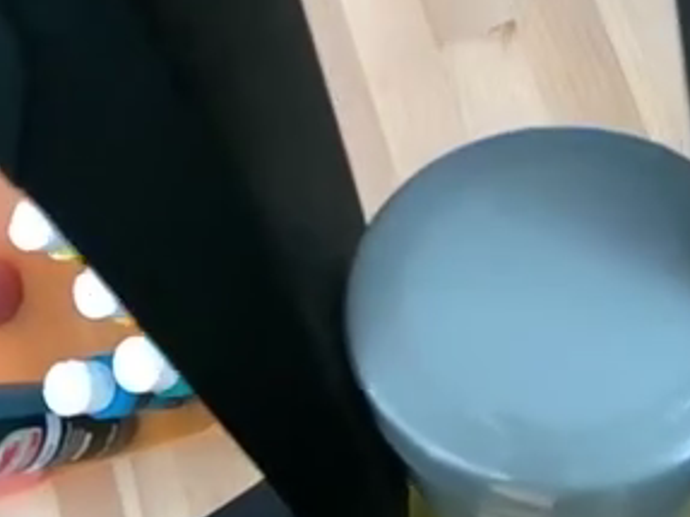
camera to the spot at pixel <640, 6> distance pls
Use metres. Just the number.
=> 0.42
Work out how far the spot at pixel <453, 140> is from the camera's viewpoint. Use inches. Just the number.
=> 18
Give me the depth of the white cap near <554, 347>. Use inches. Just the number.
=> 2
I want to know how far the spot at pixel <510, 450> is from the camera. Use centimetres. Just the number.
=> 5
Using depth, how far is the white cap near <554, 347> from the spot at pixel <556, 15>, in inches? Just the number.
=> 17
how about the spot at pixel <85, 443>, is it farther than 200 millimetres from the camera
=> yes
